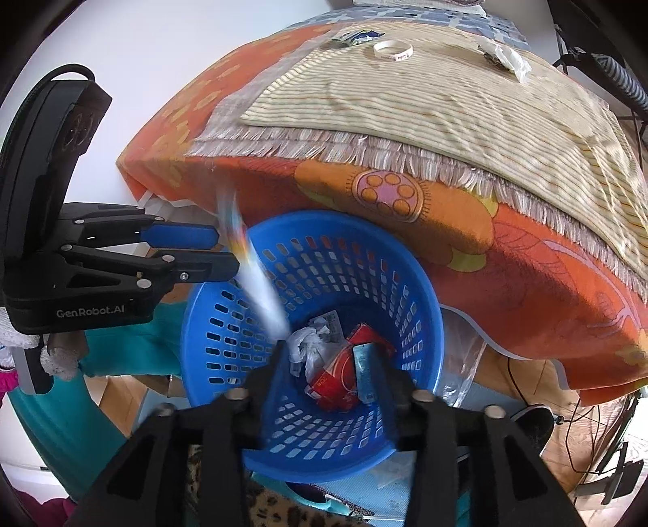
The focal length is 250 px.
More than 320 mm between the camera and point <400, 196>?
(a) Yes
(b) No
b
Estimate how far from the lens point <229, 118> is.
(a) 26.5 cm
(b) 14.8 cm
a
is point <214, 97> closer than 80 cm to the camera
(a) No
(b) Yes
b
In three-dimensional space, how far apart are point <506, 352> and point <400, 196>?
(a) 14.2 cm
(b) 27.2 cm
b
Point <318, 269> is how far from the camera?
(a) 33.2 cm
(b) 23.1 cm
a
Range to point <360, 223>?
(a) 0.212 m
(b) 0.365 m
a
